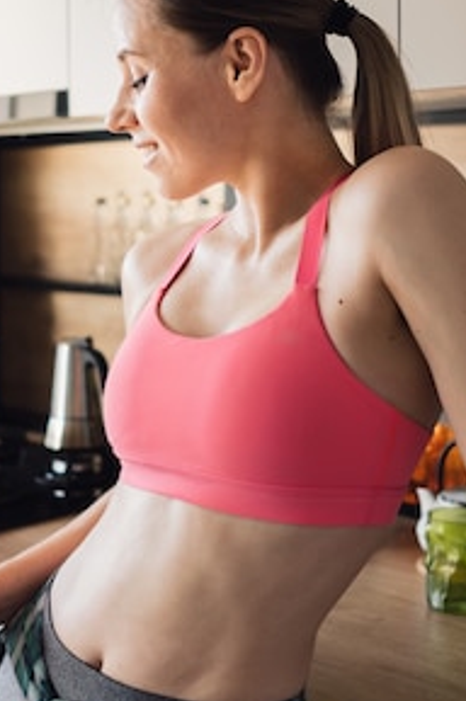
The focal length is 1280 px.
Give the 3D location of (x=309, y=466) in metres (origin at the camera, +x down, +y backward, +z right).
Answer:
(0.09, -1.05, 0.06)

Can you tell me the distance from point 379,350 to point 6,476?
114cm

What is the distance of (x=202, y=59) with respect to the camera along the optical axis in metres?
1.14

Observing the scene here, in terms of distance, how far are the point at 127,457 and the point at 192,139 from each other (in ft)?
0.97

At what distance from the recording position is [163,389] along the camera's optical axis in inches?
44.1

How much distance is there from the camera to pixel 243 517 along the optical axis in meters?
1.07

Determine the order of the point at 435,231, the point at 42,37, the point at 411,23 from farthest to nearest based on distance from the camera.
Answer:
the point at 42,37, the point at 411,23, the point at 435,231

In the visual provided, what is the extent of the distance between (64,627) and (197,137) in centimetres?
47

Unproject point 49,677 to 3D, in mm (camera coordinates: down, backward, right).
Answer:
(299, -1196, -168)

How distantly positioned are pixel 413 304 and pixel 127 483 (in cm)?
34

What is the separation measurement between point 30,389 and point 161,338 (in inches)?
63.4

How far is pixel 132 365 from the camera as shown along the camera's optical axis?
1.17m

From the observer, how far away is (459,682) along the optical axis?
4.22 ft

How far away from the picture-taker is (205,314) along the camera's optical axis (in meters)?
1.17

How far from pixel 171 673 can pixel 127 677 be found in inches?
1.8

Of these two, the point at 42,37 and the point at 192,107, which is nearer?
the point at 192,107

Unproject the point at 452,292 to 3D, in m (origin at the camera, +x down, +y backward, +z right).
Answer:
(-0.05, -1.00, 0.17)

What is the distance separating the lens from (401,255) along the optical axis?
1.02 m

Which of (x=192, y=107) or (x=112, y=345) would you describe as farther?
(x=112, y=345)

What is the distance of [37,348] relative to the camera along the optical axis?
2690 mm

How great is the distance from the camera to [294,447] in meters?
1.05

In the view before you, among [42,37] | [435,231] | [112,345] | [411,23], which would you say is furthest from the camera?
[112,345]

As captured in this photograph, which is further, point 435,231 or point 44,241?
point 44,241
